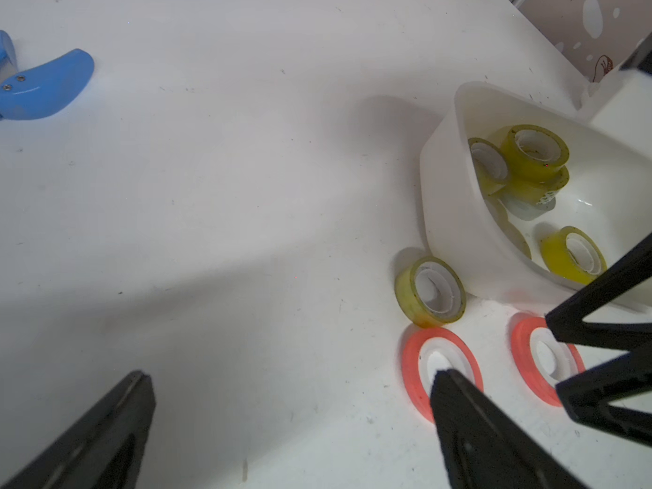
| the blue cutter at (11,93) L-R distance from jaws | 163 millimetres to the left |
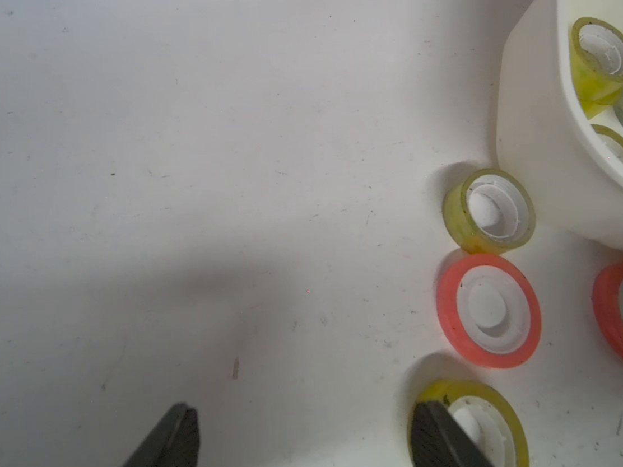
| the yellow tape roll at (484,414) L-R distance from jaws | 76 millimetres to the right |
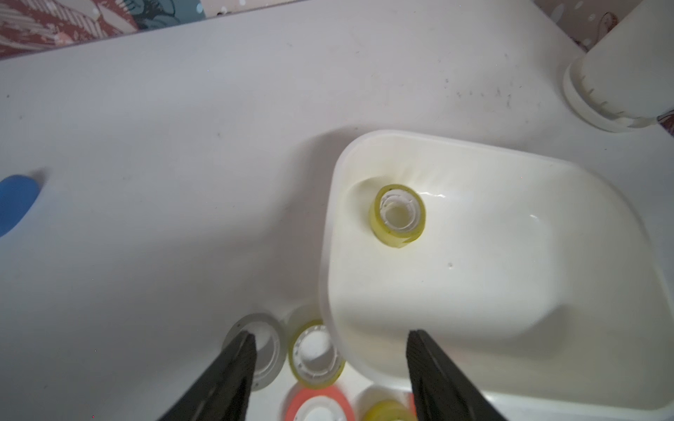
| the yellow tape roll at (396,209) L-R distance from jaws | 56 millimetres to the right |
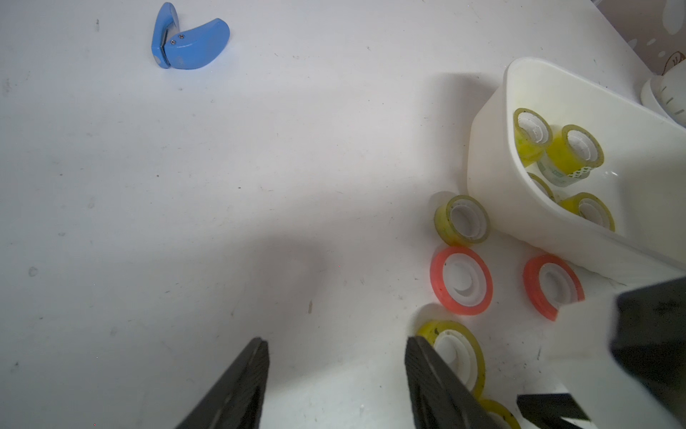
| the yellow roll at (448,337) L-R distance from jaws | 79 millimetres to the right |
